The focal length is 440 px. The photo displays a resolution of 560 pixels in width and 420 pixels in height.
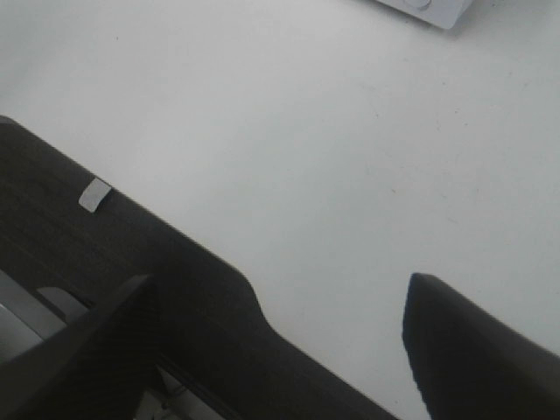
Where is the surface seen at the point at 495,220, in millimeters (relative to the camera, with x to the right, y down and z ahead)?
(188, 23, 384)

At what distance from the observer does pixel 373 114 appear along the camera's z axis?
43.2cm

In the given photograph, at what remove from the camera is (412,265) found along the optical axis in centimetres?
37.3

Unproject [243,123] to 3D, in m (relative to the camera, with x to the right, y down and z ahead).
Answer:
(-0.037, -0.069, 0.438)

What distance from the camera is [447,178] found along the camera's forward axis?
402 millimetres

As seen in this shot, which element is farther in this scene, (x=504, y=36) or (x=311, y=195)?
(x=504, y=36)

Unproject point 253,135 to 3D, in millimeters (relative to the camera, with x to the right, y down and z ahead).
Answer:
(-27, -57, 432)

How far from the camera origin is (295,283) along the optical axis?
1.232 feet

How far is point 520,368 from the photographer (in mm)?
74

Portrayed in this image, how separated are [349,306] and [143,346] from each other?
0.277m

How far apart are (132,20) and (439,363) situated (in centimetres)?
50.3

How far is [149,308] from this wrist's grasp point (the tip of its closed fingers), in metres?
0.035

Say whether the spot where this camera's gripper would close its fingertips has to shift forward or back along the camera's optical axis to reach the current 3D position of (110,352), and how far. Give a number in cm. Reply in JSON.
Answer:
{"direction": "back", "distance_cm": 3.1}

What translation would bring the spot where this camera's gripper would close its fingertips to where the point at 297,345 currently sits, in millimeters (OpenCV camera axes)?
(14, 93, 238)

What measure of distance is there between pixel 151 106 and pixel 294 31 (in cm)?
17.2

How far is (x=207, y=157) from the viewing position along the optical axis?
1.405ft

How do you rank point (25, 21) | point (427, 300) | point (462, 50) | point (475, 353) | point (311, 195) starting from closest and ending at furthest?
point (475, 353) → point (427, 300) → point (311, 195) → point (462, 50) → point (25, 21)

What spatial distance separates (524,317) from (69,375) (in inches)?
14.47

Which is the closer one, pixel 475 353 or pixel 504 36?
pixel 475 353

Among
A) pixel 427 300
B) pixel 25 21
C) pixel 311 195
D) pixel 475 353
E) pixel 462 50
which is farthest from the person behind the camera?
pixel 25 21

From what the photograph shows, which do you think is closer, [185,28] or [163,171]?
[163,171]

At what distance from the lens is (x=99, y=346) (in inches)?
3.33

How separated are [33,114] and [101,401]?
45.6cm

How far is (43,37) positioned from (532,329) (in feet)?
1.852

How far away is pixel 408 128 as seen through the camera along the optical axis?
423 millimetres

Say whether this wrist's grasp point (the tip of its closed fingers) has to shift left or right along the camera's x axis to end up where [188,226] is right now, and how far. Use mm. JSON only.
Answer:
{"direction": "left", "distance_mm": 85}

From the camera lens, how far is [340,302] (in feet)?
1.199
